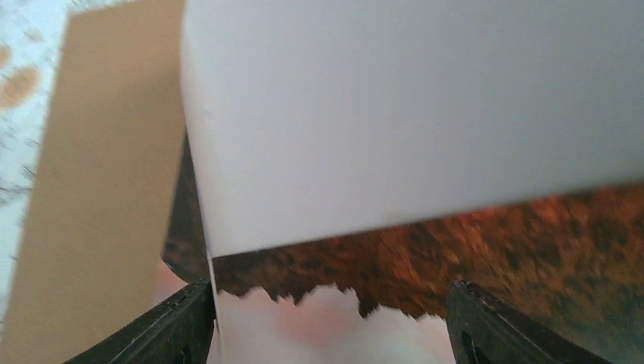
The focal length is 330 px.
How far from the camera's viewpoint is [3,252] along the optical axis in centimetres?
17.8

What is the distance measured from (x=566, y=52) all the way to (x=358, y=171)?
4.50 inches

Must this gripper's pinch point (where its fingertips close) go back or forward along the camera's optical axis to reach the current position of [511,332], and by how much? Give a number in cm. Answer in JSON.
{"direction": "back", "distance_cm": 3.3}

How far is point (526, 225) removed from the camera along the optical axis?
131 mm

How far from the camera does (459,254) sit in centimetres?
13.2

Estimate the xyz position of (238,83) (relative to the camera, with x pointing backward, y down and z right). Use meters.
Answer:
(-0.185, -0.055, -0.048)

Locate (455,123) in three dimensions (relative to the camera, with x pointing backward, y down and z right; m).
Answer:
(-0.153, -0.027, 0.062)

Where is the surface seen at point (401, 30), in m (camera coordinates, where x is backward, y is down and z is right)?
(-0.177, -0.081, 0.042)

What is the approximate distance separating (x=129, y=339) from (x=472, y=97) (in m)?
0.160

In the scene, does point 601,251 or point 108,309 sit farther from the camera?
point 108,309

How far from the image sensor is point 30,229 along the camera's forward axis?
17.9 cm

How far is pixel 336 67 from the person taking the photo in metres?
0.176

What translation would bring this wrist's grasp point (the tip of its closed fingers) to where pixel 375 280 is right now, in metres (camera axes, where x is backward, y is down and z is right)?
(-0.040, 0.007, 0.020)

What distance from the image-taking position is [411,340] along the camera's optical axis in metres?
0.125

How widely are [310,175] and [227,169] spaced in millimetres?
44

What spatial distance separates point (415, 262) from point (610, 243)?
0.073m

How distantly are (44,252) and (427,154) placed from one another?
0.665 ft

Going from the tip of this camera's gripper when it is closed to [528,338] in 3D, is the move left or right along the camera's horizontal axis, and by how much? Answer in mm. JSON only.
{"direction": "right", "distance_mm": 36}

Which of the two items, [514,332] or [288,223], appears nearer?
[514,332]

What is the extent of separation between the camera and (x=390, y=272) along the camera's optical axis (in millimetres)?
135

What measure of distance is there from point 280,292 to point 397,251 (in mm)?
53

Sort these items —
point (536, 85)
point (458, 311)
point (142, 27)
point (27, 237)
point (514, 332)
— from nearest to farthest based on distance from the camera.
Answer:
point (514, 332) → point (458, 311) → point (536, 85) → point (27, 237) → point (142, 27)

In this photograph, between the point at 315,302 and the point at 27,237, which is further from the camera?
the point at 27,237

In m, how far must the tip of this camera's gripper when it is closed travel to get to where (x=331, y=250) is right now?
0.048

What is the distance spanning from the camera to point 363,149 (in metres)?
0.158

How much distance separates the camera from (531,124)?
5.74 inches

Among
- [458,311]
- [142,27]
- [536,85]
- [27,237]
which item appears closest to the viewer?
[458,311]
